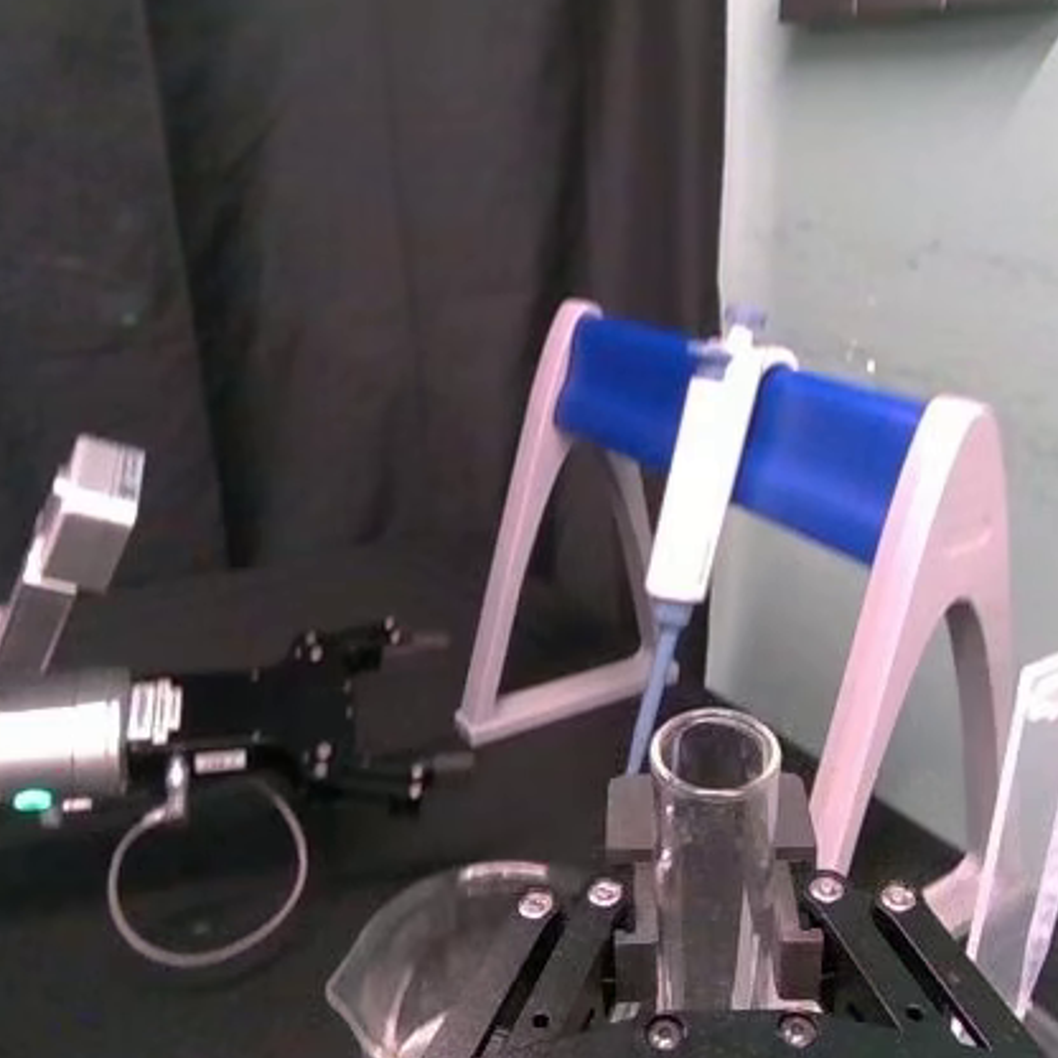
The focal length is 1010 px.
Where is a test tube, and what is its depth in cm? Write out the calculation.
Pixel: (718, 761)
Edge pixels: (657, 859), (771, 859)
Size in pixels = 771 − 657 = 114 px
Actual size ≈ 1.6 cm
Depth = focal length × actual size ÷ size in pixels = 1010 × 1.6 ÷ 114 = 14.2 cm
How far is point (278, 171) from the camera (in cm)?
79.5
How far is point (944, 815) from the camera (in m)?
0.951
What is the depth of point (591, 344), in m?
0.577
